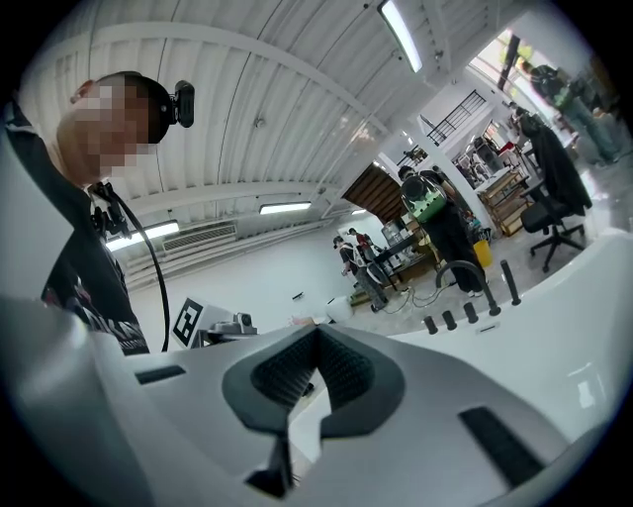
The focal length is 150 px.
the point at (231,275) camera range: 2.740 m
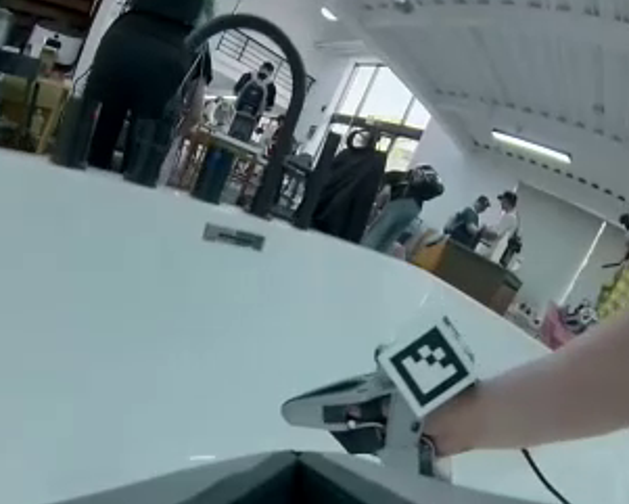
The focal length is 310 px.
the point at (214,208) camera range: 0.427 m
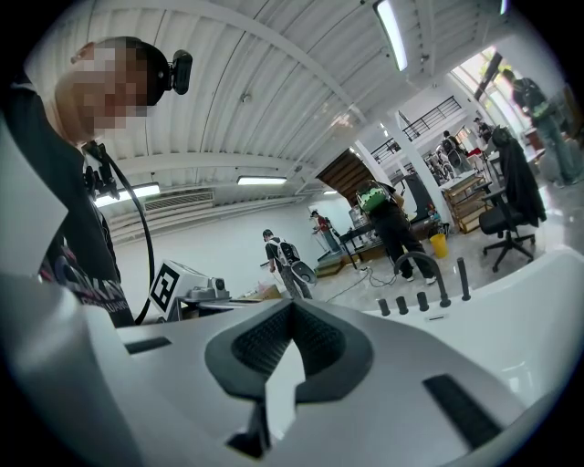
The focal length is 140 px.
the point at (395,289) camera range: 1.339 m
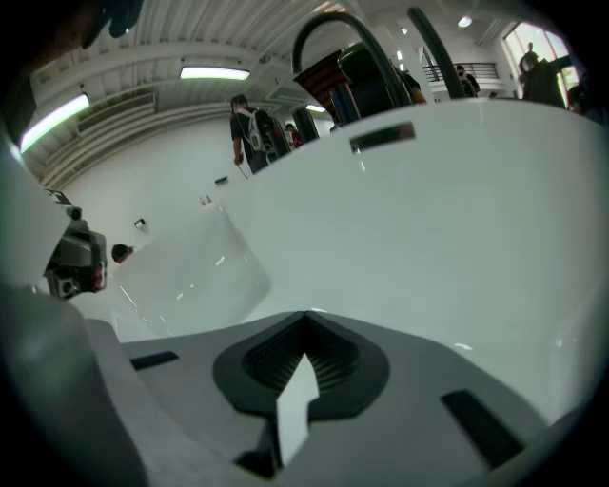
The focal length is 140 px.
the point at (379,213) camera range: 0.210 m
